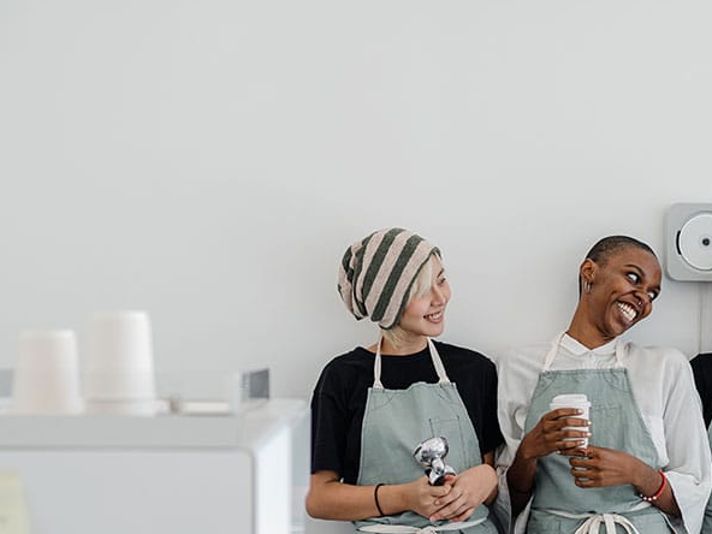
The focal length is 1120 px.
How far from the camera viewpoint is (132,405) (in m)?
1.34

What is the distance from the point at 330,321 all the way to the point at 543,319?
540 millimetres

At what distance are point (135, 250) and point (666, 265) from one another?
1336 mm

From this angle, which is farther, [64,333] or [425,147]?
[425,147]

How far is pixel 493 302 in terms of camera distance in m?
2.81

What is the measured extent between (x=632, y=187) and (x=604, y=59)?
33 centimetres

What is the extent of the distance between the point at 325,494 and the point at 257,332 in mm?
478

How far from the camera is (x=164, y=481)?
126 centimetres

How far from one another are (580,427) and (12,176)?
1.54 metres

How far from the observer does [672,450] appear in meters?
2.59

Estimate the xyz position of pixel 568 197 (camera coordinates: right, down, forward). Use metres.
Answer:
(0.54, -0.18, 2.82)

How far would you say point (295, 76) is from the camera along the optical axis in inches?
113

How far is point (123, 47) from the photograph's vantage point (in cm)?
288

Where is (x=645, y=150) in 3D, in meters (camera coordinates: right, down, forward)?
(0.74, -0.30, 2.82)

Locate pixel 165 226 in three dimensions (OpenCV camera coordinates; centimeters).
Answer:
(-48, -10, 285)

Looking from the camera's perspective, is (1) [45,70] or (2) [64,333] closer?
(2) [64,333]

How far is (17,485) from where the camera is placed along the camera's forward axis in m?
1.26

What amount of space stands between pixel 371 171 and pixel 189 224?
0.47 metres

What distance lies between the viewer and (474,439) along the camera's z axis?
8.65ft

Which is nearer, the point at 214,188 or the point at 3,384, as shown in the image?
the point at 3,384

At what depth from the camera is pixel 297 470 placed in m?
1.53
